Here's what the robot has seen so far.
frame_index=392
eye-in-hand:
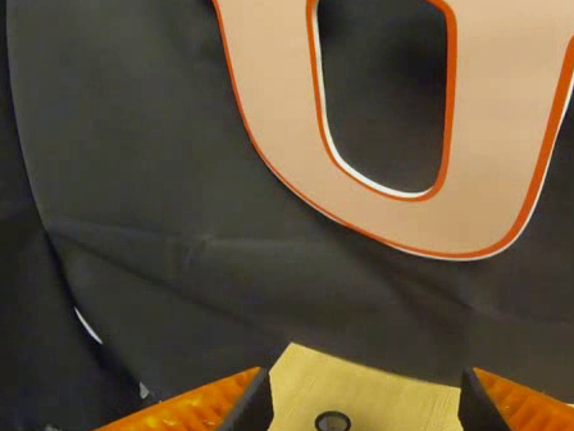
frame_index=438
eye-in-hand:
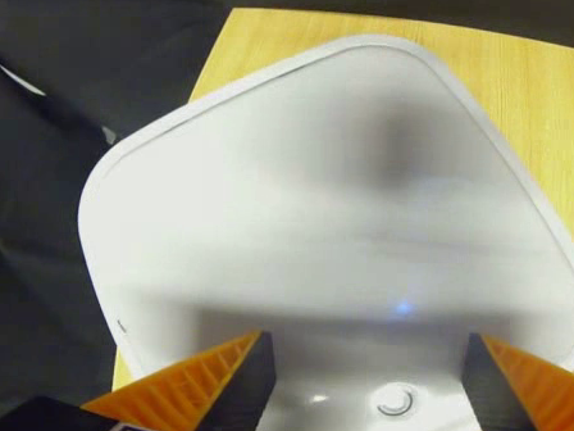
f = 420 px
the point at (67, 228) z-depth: 27.6 inches
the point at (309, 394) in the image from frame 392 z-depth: 23.7 inches
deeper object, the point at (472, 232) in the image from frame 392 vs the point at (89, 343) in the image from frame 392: the point at (89, 343) in the image from frame 392
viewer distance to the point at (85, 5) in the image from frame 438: 17.5 inches
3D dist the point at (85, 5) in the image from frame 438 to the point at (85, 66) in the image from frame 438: 5.3 inches
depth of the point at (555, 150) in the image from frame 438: 16.7 inches
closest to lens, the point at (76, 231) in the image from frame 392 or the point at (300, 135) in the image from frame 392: the point at (300, 135) in the image from frame 392
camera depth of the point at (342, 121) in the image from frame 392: 11.5 inches
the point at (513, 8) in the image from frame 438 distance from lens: 14.8 inches
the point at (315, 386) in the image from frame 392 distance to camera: 24.1 inches
